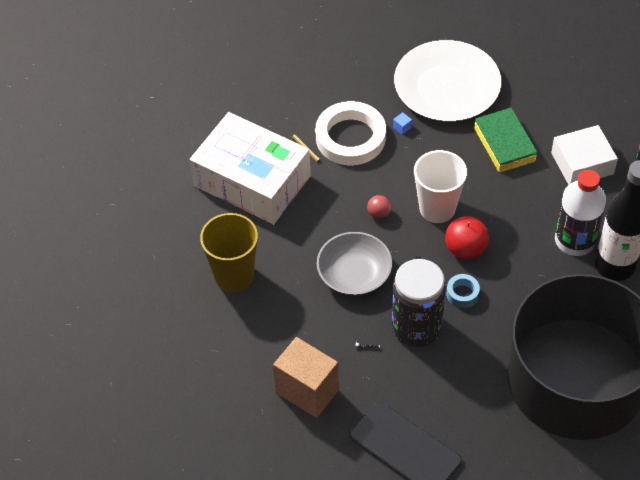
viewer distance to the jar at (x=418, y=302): 1.92 metres
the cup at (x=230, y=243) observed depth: 2.08 metres
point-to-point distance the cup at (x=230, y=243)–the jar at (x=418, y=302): 0.32 metres
